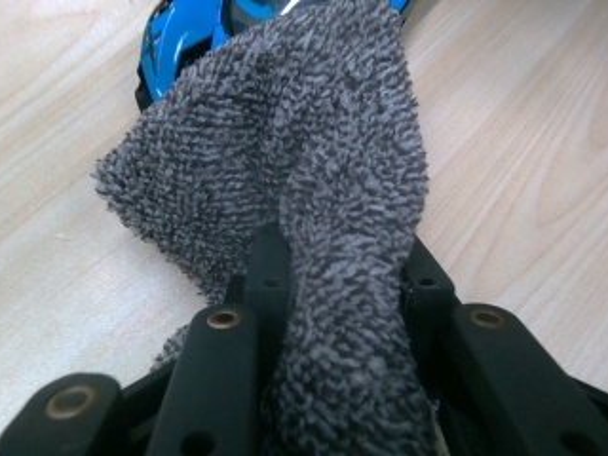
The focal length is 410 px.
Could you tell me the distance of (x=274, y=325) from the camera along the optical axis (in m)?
0.074

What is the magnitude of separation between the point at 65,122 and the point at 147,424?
11.1cm

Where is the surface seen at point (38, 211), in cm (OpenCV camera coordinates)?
(-8.2, -0.5, 12.4)

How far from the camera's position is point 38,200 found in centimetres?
12.5

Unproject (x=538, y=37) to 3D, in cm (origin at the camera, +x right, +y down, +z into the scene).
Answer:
(9.8, -8.0, 17.4)

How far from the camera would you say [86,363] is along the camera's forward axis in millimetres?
114

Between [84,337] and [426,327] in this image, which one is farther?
[84,337]

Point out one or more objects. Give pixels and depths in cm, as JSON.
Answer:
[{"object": "grey terry cloth", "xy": [297, 143], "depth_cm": 8.7}, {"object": "blue toy car", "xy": [181, 29], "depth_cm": 12.3}]

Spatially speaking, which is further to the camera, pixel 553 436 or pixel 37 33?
pixel 37 33

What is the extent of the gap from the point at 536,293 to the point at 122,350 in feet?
0.437

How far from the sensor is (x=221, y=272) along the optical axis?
0.323 ft

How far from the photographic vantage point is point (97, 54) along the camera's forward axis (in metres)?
0.143

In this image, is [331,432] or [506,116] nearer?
[331,432]

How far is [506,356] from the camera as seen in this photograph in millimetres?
61

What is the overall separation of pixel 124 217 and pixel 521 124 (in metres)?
0.146

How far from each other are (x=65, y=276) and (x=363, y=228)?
9.4 cm

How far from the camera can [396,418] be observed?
63 mm

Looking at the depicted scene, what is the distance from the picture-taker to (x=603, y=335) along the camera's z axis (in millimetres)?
140
